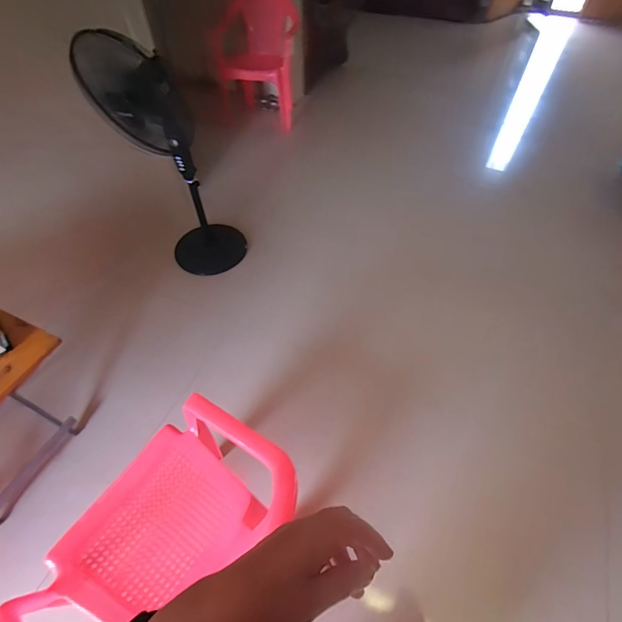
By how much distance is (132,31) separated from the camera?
173.0cm

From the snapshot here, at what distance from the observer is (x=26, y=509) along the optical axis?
4.324ft

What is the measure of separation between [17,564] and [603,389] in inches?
95.77

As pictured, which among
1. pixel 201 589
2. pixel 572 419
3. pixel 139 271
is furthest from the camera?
pixel 139 271

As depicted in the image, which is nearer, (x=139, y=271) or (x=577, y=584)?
(x=577, y=584)

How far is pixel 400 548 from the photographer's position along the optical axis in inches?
48.37

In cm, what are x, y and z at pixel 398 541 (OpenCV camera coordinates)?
(29.3, 77.3, 124.0)

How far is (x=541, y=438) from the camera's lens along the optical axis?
1738 mm

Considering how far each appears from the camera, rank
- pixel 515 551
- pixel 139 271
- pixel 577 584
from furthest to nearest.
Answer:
1. pixel 139 271
2. pixel 515 551
3. pixel 577 584

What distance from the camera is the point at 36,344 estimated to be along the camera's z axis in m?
1.087

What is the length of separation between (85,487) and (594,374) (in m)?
2.238

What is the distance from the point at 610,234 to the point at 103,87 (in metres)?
2.473

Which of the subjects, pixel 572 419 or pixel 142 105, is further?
pixel 572 419

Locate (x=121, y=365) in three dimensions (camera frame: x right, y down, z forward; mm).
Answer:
(-841, 239, 1640)

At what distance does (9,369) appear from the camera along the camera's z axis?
103.6 centimetres

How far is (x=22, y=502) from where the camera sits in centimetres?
131.9

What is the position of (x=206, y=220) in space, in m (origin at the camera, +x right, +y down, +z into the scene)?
(-0.569, -0.494, 2.009)

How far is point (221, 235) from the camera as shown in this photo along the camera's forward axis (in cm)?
205.6

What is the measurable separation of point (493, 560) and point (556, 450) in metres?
0.659

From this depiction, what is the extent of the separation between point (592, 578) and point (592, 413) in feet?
2.466

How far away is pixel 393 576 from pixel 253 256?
160.2cm

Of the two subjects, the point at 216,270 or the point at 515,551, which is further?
the point at 216,270

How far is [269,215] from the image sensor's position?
83.75 inches
